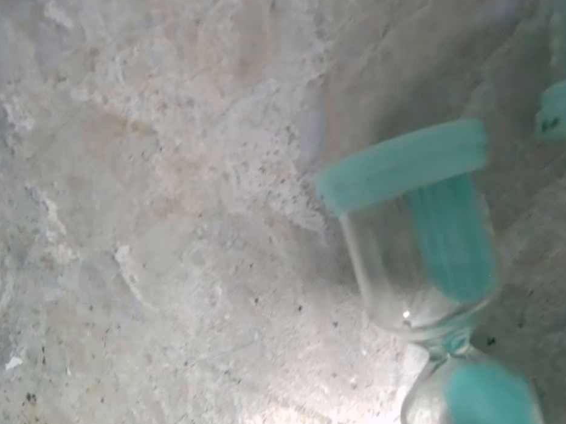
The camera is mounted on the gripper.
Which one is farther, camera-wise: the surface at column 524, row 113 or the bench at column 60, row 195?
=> The bench at column 60, row 195.
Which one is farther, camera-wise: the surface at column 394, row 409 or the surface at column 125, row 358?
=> The surface at column 125, row 358.
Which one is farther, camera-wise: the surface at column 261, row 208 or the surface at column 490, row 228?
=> The surface at column 261, row 208.
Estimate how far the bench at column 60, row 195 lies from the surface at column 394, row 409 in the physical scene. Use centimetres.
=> 15.3 centimeters.
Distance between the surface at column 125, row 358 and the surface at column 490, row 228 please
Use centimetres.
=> 15.2 centimeters.
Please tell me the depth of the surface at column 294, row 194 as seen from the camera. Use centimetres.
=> 14.1 centimeters.
